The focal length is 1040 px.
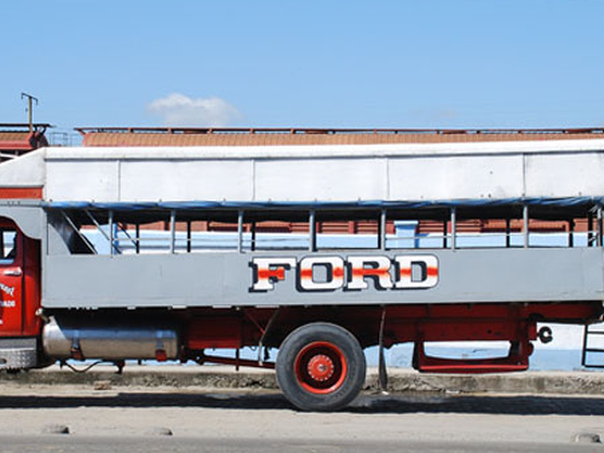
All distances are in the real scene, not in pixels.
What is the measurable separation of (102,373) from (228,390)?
2.05m

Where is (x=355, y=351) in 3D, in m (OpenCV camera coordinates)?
(0.63, 1.48, 12.22)

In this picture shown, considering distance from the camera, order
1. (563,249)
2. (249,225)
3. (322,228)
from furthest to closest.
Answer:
1. (322,228)
2. (249,225)
3. (563,249)

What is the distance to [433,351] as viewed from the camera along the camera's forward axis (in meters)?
17.1

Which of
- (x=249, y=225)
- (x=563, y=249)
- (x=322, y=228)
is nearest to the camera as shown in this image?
(x=563, y=249)

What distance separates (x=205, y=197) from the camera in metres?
12.1

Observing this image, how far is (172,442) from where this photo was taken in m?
9.38

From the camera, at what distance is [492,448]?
941cm

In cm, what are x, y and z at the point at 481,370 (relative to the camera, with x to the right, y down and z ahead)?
(215, 173, 1247)

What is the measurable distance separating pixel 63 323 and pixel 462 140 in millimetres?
14572

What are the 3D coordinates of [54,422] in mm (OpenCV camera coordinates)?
(-2647, 2095, 10953)

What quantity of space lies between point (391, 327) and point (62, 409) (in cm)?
412

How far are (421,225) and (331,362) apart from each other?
485 cm

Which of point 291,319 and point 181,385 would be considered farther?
point 181,385

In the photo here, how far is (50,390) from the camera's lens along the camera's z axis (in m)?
14.8

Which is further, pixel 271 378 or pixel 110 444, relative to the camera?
pixel 271 378

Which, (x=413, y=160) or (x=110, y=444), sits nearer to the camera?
(x=110, y=444)

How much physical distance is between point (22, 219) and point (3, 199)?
324mm

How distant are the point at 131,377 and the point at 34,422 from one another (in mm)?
4791

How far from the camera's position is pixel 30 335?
12463 mm

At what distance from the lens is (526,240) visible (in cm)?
1220

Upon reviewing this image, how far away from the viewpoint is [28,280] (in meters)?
12.4

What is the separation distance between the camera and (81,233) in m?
12.5
